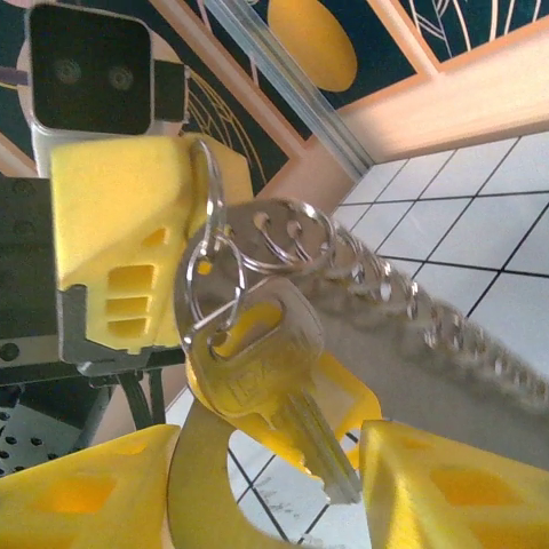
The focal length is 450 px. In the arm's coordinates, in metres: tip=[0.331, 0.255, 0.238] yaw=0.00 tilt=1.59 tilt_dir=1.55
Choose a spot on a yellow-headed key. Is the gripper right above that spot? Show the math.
Yellow-headed key: pixel (265, 361)
Where the gripper would land: (271, 446)
Offset right in the picture ≈ 0.008 m
Offset up in the picture ≈ 0.009 m
Picture right, in the arm's axes = (cos(yaw), sin(yaw)) = (cos(0.00), sin(0.00)) = (1.000, 0.000)
Picture up, in the arm's axes = (-sin(yaw), cos(yaw)) = (0.000, 1.000)
Move = offset right × picture right + offset up × picture up = 0.008 × (1.000, 0.000) + 0.009 × (0.000, 1.000) = (0.008, 0.009) m
New position = tip + move = (0.331, 0.255) + (0.008, 0.009) = (0.339, 0.264) m
Length of the move = √(0.008² + 0.009²) = 0.012 m
Lined up (within 0.02 m)? 0.012 < 0.02, so yes
